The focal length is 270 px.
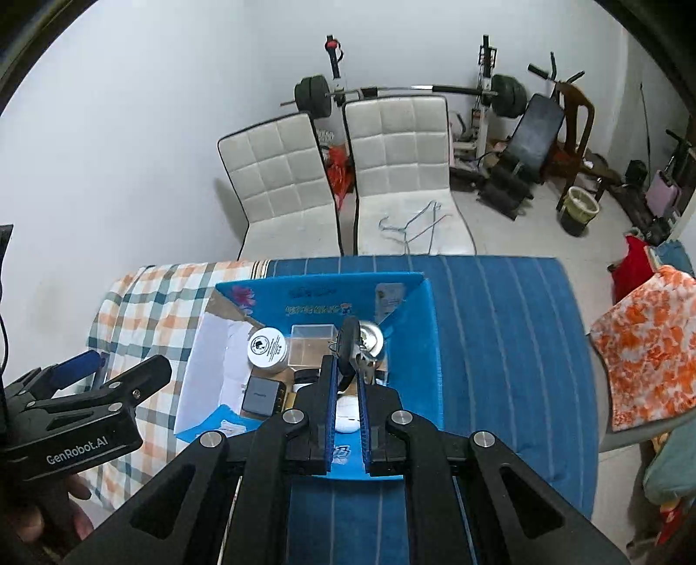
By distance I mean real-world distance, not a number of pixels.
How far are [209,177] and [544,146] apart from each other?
191.4 centimetres

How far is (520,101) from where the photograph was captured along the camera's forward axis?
1.062 meters

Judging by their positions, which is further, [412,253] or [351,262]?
[412,253]

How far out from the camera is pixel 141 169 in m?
0.643

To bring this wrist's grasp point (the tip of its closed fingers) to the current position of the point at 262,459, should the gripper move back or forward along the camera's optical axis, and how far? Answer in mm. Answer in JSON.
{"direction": "back", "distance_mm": 74}

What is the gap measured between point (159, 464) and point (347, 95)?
205.6 centimetres

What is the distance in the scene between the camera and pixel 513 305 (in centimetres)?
40.9

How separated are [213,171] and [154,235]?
0.469m

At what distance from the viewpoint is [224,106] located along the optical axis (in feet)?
3.301

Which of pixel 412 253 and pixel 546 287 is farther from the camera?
pixel 412 253

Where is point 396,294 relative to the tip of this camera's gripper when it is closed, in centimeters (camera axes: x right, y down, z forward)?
(7.0, -3.9, 24.1)

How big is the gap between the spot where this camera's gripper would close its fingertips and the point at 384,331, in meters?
0.294

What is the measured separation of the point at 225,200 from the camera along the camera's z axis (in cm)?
117.8

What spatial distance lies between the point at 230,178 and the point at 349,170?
3.199ft

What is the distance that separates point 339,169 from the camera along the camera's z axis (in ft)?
5.390

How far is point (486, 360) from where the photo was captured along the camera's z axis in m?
0.373

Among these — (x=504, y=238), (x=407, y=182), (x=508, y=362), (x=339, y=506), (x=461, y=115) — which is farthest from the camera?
(x=461, y=115)

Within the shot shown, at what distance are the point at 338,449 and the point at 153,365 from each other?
258 mm

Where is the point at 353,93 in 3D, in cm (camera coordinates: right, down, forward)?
(6.0, -136.5, 143.6)

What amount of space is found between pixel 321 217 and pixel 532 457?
1042 millimetres

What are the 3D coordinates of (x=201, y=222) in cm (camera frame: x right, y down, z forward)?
(-62.7, -32.0, 102.5)

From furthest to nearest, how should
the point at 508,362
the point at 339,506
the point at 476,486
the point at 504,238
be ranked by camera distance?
the point at 504,238 → the point at 508,362 → the point at 339,506 → the point at 476,486

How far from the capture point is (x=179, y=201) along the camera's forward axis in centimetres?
86.7

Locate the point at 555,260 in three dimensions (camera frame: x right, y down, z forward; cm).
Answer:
(44.7, -7.6, 43.7)

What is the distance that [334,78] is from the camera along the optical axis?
1317mm

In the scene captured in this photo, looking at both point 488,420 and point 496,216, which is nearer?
point 488,420

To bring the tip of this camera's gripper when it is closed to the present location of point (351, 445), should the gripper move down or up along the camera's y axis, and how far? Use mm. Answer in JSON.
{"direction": "down", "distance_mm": 158}
